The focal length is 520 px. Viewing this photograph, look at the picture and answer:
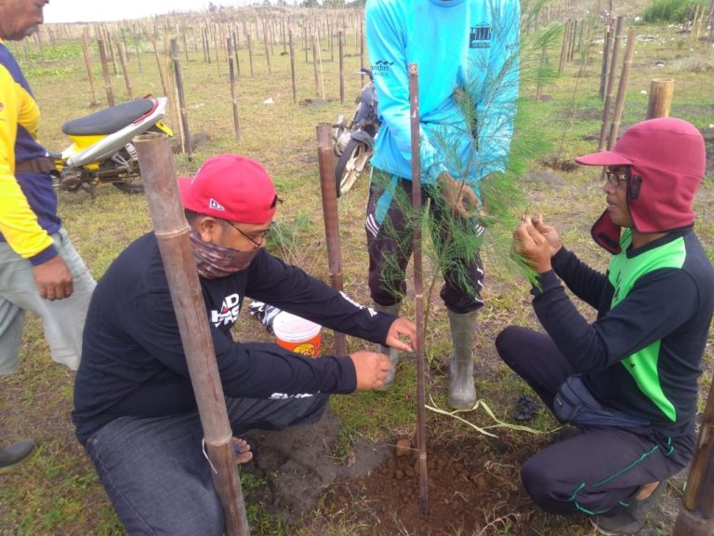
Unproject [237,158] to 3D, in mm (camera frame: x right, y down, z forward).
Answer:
(-356, -326, 1539)

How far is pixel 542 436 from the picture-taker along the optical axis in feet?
7.38

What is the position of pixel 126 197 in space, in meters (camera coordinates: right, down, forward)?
(-2.54, -0.77, 5.70)

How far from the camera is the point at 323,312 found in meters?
2.11

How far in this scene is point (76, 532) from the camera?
6.28 feet

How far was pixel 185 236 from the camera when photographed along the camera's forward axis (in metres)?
1.19

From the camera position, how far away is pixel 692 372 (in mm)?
1692

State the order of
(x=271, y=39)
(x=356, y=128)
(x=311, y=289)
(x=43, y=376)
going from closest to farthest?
1. (x=311, y=289)
2. (x=43, y=376)
3. (x=356, y=128)
4. (x=271, y=39)

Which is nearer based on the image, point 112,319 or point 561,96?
point 112,319

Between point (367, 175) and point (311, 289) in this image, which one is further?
point (367, 175)

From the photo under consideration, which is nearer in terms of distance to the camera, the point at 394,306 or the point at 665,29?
the point at 394,306

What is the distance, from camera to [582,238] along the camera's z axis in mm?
4133

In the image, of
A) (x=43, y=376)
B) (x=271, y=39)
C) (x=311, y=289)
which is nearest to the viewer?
(x=311, y=289)

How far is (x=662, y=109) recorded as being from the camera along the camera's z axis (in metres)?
2.21

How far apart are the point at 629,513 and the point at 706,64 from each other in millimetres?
11855

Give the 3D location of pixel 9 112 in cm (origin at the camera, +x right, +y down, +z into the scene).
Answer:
(-127, -57, 188)

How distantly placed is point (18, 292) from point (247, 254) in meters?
1.20

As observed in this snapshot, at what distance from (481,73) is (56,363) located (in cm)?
274

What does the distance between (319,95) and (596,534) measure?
9800 millimetres

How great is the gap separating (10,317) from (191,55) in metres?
20.8

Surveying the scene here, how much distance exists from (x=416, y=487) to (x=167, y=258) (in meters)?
1.41

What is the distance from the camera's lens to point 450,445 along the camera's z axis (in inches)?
87.4

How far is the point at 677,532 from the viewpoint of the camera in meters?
1.44
